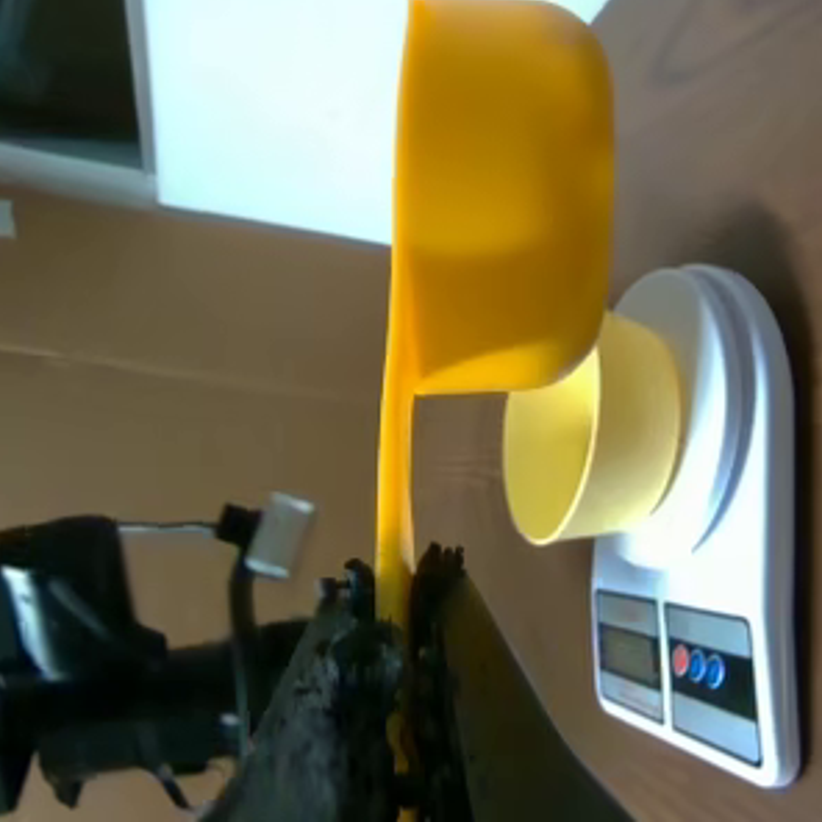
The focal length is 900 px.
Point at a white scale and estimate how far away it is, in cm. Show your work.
Location: (692, 576)
Edge pixels: (688, 267), (696, 753)
Apparent span = √((696 − 688)² + (753 − 267)²) = 486 px
True span ≈ 21.1 cm
Distance from the camera = focal length × true span ÷ apparent span = 900 × 21.1 ÷ 486 = 39.1 cm
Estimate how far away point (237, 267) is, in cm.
121.7
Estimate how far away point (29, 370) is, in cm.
114.3
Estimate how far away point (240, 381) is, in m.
1.188
